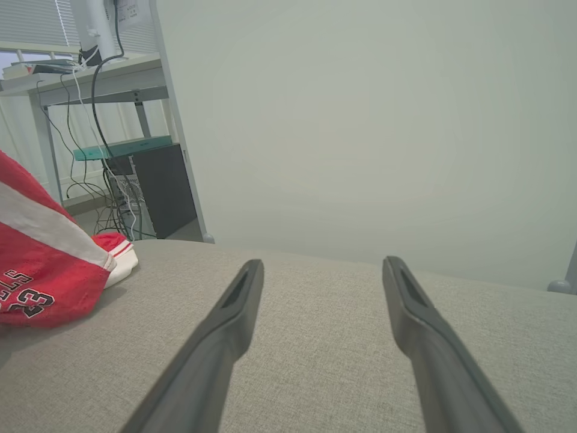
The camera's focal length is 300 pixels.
Prompt: what depth is the garment at <0, 264> at
[centimeters]
Response: 32.3cm

Prompt: Tell me whether the surface at <329, 174> is closer to the camera than the surface at <520, 76>.
Response: no

Prompt: Give me the depth of the surface at <368, 382>. [centimeters]
Response: 22.4cm

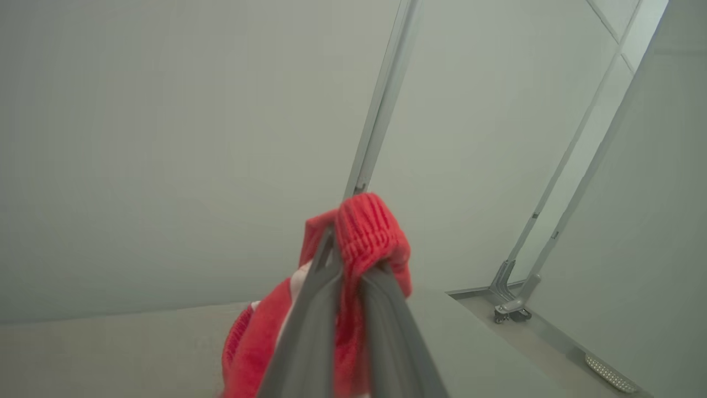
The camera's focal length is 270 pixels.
Prompt: what depth is the surface at <466, 367> at
[centimeters]
Response: 38.4cm

Prompt: Give me the depth of the surface at <557, 176>. [centimeters]
Response: 120.0cm

